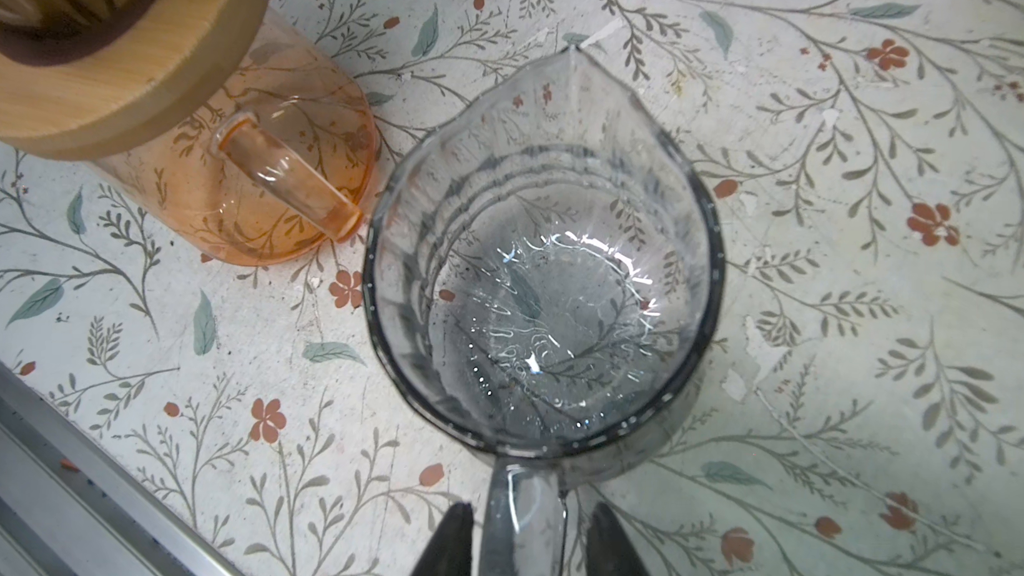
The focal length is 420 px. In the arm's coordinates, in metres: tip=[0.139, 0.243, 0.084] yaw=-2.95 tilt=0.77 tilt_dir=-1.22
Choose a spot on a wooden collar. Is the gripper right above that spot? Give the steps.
Wooden collar: pixel (113, 82)
Going straight down, the gripper lands at: (555, 479)
Error right in the image ≈ -0.105 m
Error up in the image ≈ 0.102 m
Image right, in the arm's axes = (cos(yaw), sin(yaw)) = (cos(-2.95), sin(-2.95)) = (-0.982, -0.190)
Image up, in the arm's axes = (-sin(yaw), cos(yaw)) = (0.190, -0.982)
Move = error right × image right + error up × image up = -0.105 × (-0.982, -0.190) + 0.102 × (0.190, -0.982) = (0.122, -0.080) m
Target = tip + move = (0.139, 0.243) + (0.122, -0.080) = (0.261, 0.163) m
Length of the move = √(0.122² + (-0.080)²) = 0.146 m
Lined up (within 0.02 m)? 0.146 ≥ 0.02, so no
